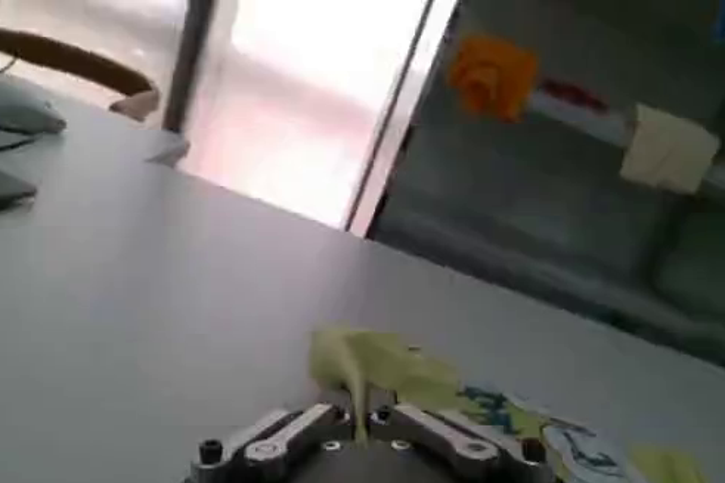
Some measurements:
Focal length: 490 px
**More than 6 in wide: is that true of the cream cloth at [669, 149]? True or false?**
true

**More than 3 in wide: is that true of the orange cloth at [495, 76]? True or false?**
true

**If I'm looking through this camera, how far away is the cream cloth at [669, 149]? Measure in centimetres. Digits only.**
110.8

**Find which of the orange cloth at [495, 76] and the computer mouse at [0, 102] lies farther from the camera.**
orange cloth

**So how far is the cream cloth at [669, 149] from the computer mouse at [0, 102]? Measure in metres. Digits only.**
1.286

